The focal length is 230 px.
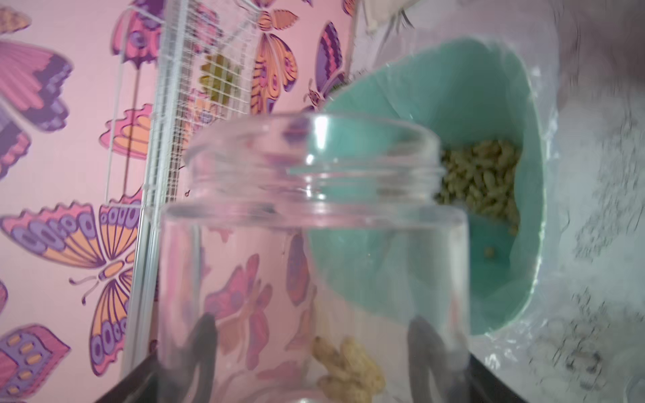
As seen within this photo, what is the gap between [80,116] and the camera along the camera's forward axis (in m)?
0.326

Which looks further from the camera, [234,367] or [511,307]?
[511,307]

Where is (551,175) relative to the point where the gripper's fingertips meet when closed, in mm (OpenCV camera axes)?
(137, -62, 34)

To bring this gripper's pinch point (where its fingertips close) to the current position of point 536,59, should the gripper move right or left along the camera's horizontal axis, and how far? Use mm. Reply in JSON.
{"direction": "right", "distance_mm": 134}

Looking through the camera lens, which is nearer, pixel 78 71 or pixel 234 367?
pixel 234 367

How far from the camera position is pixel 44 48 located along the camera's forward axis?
29.9 cm

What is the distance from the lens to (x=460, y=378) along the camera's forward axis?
68 millimetres

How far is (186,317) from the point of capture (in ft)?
0.290

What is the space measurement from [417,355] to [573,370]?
1.219 feet

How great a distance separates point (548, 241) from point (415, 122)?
8.23 inches

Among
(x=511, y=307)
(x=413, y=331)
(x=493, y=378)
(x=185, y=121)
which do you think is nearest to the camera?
(x=493, y=378)

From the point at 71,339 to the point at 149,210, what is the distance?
20.7 centimetres

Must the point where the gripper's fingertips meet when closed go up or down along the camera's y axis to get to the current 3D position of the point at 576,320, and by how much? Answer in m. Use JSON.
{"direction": "down", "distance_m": 0.092}

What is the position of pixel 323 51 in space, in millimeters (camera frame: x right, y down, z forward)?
(30, -356, 590)

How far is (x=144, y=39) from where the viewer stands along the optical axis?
36.4 centimetres

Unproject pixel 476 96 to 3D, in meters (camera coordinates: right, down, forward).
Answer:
(0.166, -0.095, 0.228)

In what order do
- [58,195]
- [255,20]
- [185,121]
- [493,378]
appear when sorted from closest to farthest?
[493,378] < [58,195] < [185,121] < [255,20]

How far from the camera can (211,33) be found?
0.424 metres

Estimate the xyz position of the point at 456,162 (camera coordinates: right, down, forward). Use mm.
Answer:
(235, -53, 367)

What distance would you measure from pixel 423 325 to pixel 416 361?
25 millimetres

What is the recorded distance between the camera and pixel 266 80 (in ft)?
1.639

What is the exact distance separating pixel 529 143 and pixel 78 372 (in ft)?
1.955

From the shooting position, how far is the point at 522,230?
0.444 feet

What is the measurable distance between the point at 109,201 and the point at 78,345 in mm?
207

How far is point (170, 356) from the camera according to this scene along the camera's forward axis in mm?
68

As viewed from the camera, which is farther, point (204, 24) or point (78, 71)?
point (204, 24)

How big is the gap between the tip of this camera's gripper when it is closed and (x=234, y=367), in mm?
32
